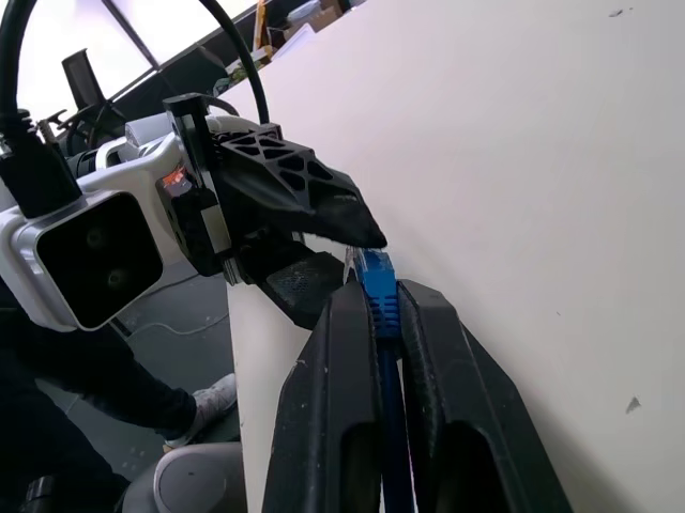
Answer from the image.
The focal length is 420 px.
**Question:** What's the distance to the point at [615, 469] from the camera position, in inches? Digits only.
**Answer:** 5.5

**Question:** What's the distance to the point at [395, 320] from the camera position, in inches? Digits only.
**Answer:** 3.4

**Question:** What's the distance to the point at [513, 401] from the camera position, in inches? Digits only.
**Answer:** 2.5

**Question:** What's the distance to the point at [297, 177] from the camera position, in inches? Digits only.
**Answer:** 4.8

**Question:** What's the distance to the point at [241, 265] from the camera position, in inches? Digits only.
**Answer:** 7.4

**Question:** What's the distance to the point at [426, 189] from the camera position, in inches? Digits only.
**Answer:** 11.2

